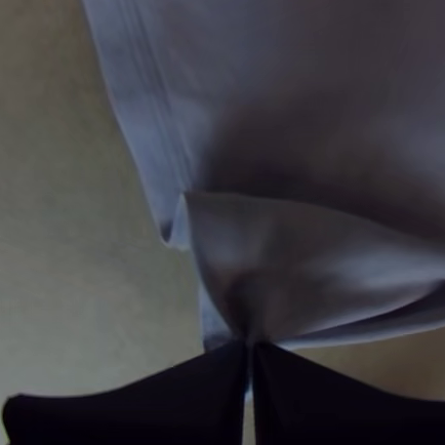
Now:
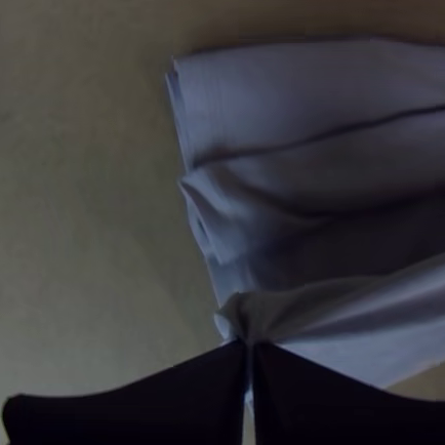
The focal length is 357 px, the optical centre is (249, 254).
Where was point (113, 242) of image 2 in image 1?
out of view
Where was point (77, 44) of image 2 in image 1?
out of view
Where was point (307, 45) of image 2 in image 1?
out of view
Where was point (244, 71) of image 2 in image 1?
out of view
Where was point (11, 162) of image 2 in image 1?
out of view
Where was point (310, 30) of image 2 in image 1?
out of view
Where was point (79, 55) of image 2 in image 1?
out of view
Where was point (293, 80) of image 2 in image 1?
out of view
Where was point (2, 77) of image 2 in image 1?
out of view
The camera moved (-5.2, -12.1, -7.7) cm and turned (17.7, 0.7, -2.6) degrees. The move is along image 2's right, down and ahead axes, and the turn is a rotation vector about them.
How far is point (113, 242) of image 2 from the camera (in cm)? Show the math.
Same point in image 1: out of view, so can't triangulate
Estimated depth ≈ 19.0 cm
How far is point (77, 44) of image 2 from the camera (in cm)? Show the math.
Same point in image 1: out of view, so can't triangulate
Estimated depth ≈ 18.3 cm
